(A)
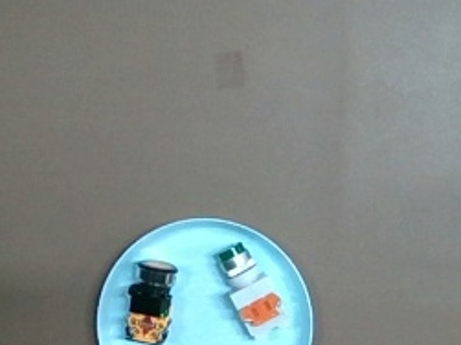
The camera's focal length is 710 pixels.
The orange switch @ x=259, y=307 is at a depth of 0.589 m.
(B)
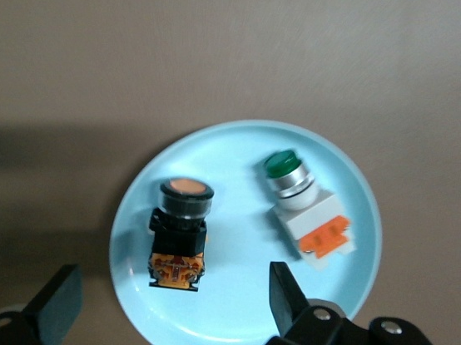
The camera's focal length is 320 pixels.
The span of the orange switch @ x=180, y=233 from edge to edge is 0.035 m.
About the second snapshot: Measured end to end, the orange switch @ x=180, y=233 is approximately 0.070 m.
